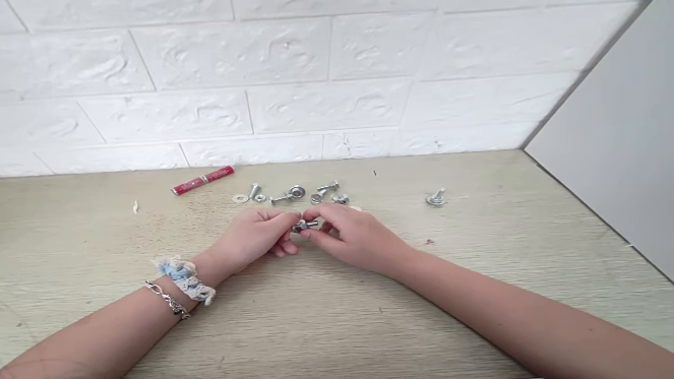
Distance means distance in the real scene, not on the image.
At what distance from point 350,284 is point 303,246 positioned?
7.7 cm

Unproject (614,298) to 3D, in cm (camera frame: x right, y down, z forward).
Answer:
(27.3, 14.4, 33.7)

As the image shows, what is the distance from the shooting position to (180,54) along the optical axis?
1.256 feet

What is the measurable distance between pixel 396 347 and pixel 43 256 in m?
0.409

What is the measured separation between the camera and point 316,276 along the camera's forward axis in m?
0.323

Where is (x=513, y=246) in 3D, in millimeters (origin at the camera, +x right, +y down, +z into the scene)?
(199, 88, 392)

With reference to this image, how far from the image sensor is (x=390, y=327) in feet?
0.908

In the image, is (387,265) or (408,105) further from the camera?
(408,105)

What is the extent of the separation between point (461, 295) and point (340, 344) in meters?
0.120

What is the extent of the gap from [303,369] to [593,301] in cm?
29.8

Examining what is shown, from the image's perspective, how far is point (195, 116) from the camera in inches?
17.23

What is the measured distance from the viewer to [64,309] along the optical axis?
261 mm

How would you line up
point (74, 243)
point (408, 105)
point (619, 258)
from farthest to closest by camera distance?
1. point (408, 105)
2. point (619, 258)
3. point (74, 243)

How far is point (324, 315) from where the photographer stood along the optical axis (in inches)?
11.11

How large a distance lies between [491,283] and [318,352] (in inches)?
6.59

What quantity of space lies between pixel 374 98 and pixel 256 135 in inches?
6.38

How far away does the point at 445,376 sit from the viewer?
0.788 feet

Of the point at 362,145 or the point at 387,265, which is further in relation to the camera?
the point at 362,145

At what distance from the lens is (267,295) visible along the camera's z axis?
29.5 centimetres

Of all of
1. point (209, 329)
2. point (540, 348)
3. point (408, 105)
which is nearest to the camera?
point (540, 348)

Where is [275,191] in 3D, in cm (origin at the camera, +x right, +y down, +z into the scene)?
(-8.5, 0.4, 44.8)

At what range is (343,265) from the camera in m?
0.335

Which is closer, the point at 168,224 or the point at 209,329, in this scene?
the point at 209,329
